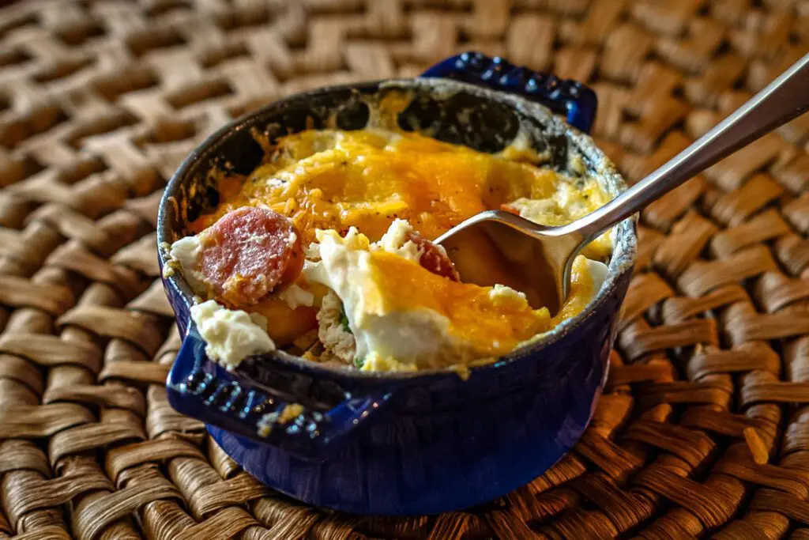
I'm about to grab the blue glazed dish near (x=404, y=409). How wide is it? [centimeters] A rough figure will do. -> The real-world width of the blue glazed dish near (x=404, y=409) is close to 11 centimeters.
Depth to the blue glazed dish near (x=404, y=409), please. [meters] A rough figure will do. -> From the lens, the blue glazed dish near (x=404, y=409) is about 0.25 meters away.
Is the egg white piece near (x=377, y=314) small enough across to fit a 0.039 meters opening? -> Yes.
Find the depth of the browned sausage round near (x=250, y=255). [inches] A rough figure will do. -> The browned sausage round near (x=250, y=255) has a depth from the camera of 11 inches.
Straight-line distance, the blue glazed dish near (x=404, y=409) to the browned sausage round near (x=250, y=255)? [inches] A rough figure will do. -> Measured in 3D, the distance from the blue glazed dish near (x=404, y=409) to the browned sausage round near (x=250, y=255) is 2 inches.
